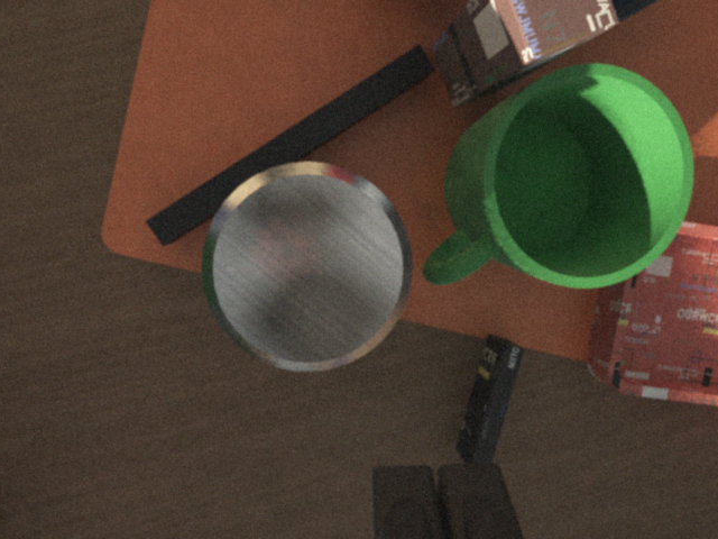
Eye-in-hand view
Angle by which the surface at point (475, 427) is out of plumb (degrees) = 1
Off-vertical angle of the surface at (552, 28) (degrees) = 90
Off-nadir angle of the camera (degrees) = 9
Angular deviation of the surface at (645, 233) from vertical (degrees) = 1
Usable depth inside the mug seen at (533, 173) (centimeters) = 6.8
